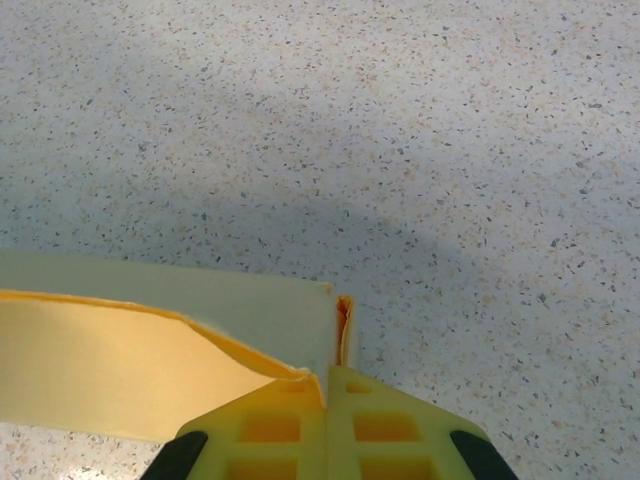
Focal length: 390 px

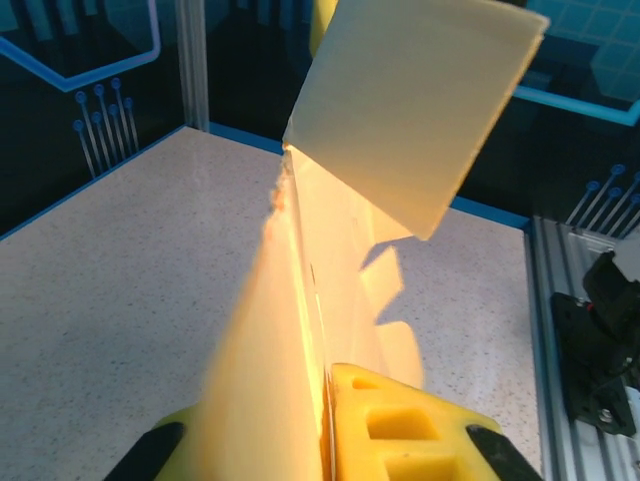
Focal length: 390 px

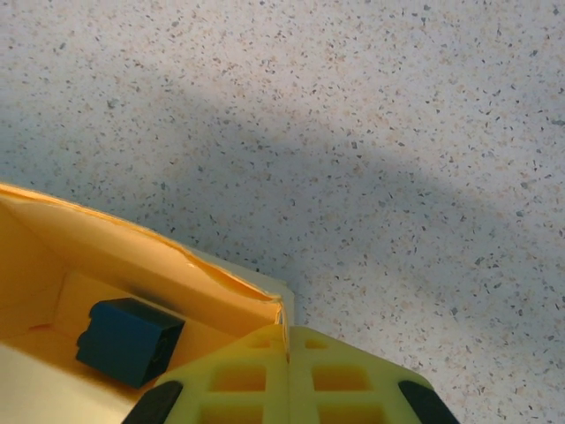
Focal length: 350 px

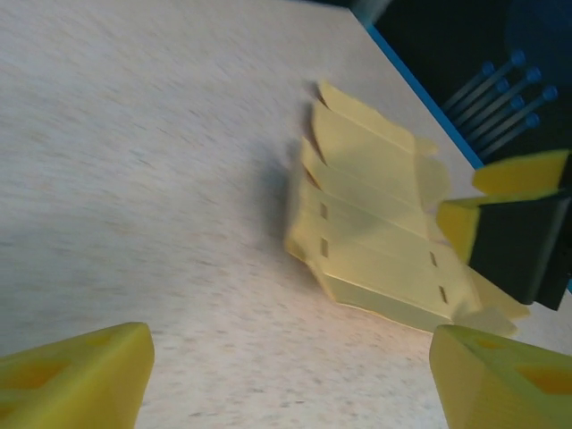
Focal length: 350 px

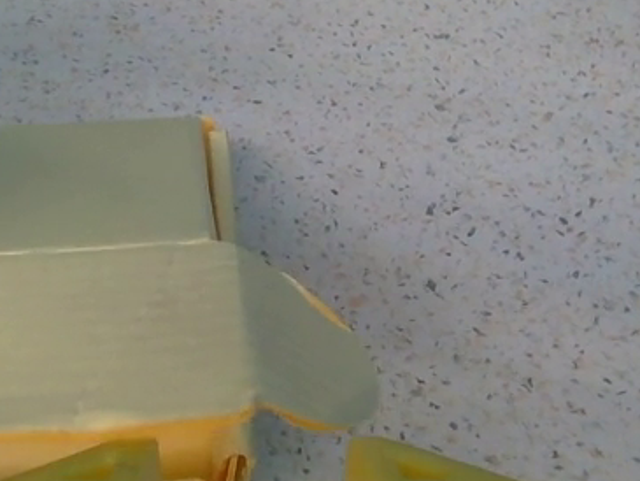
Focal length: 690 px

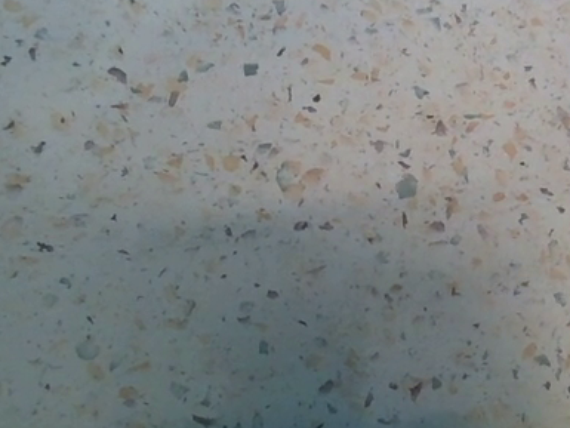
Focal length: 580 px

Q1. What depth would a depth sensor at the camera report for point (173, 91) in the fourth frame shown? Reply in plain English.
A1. 13.1 inches from the camera.

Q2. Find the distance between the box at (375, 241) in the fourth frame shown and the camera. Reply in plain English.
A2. 14.2 inches from the camera.

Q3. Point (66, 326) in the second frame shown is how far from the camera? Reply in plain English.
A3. About 17.1 inches from the camera.

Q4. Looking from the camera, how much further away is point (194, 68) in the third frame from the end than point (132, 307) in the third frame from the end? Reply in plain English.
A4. Just about 5.6 inches.

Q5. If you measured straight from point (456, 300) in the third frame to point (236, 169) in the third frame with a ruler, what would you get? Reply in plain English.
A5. About 6.0 inches, straight-line.

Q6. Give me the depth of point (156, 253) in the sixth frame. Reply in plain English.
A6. It's 4.4 inches away.

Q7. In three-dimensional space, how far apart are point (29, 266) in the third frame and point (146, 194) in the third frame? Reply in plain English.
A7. Roughly 2.9 inches.

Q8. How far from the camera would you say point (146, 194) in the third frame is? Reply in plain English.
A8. Point (146, 194) in the third frame sits about 8.8 inches away.

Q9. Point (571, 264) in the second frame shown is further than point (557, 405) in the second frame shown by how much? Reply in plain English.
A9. 7.8 inches behind.

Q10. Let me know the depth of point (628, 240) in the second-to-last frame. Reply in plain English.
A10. Roughly 10.1 inches.

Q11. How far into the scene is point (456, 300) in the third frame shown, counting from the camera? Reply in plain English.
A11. It's roughly 7.6 inches from the lens.

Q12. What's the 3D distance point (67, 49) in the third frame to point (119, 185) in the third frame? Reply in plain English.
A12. The distance is about 4.5 inches.

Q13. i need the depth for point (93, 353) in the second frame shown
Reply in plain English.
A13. Roughly 16.4 inches.

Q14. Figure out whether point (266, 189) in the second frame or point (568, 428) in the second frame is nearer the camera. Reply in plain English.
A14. The nearer one is point (568, 428) in the second frame.

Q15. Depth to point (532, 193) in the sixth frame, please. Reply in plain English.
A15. About 4.5 inches from the camera.

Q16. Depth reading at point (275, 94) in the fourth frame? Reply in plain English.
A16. Around 16.1 inches.

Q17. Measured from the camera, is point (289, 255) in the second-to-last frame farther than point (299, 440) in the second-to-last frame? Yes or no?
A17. Yes.

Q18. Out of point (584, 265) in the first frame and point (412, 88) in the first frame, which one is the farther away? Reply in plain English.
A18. Farther: point (412, 88) in the first frame

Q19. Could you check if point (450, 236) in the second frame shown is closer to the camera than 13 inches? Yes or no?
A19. No.

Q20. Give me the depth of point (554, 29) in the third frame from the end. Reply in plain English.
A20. Looks like 19.6 inches.

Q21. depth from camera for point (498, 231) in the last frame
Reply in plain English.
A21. About 4.4 inches from the camera.

